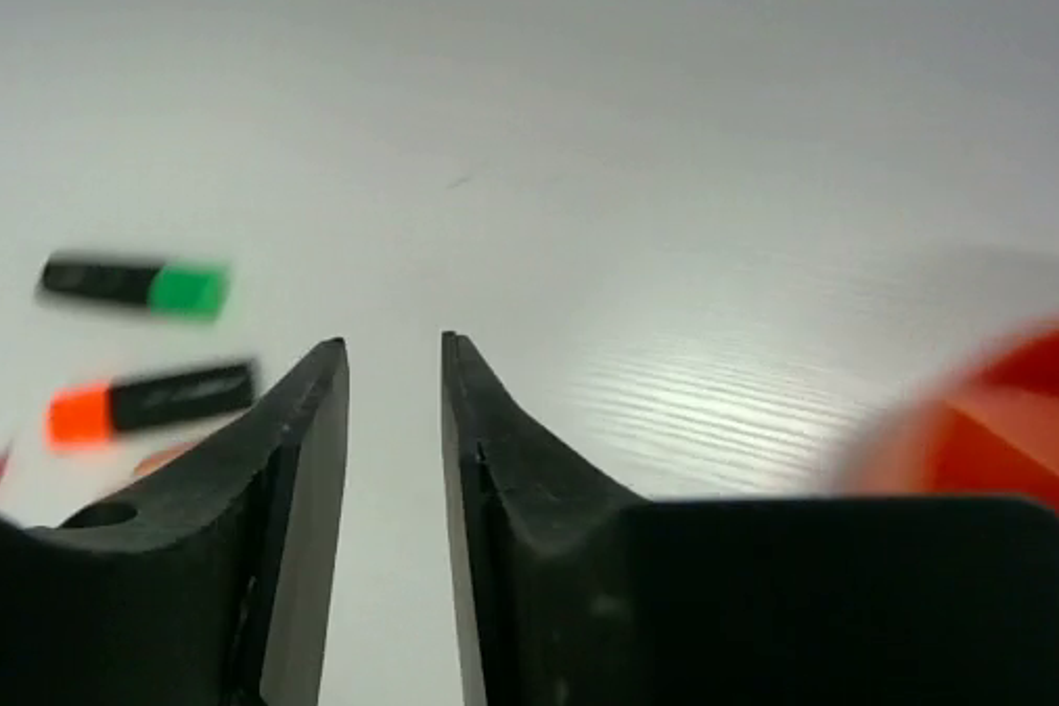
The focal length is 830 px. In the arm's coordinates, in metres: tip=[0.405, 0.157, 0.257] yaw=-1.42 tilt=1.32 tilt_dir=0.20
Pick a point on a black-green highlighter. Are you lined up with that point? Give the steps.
Black-green highlighter: at (137, 288)
Where the gripper would land if lowered vertically: (520, 517)
Error right in the picture ≈ -0.185 m
Error up in the picture ≈ 0.115 m
Picture right, in the arm's axes = (cos(yaw), sin(yaw)) = (cos(-1.42), sin(-1.42)) = (0.150, -0.989)
Picture up, in the arm's axes = (-sin(yaw), cos(yaw)) = (0.989, 0.150)
Move = error right × picture right + error up × picture up = -0.185 × (0.150, -0.989) + 0.115 × (0.989, 0.150) = (0.086, 0.200) m
Goal = tip + move = (0.405, 0.157) + (0.086, 0.200) = (0.491, 0.357) m
Length of the move = √(0.086² + 0.200²) = 0.218 m
Lined up (within 0.02 m)? 0.218 ≥ 0.02, so no
